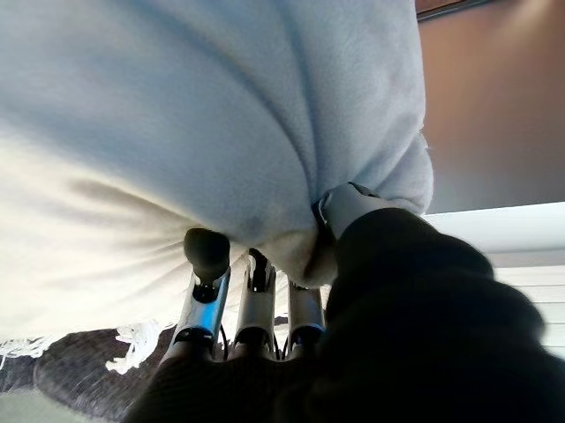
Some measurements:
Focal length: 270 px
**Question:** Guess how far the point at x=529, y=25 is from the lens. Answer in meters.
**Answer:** 0.832 m

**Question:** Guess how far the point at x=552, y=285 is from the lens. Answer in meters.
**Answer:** 0.887 m

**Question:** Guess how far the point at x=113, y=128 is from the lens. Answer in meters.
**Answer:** 0.075 m

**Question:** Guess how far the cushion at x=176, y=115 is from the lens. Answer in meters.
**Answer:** 0.078 m

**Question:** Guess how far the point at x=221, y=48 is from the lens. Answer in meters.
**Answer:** 0.078 m

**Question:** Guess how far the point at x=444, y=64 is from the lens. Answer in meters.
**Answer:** 0.889 m

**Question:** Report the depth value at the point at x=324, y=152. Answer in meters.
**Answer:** 0.097 m

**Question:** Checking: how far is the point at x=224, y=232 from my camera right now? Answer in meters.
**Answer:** 0.091 m

